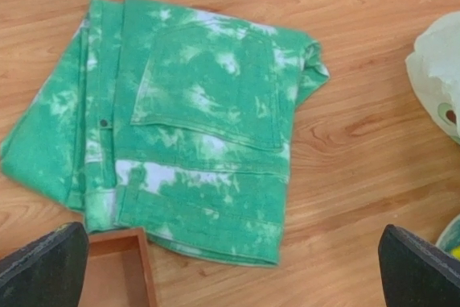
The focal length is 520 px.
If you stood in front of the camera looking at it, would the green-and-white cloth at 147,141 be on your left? no
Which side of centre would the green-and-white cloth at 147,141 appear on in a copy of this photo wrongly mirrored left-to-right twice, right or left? left
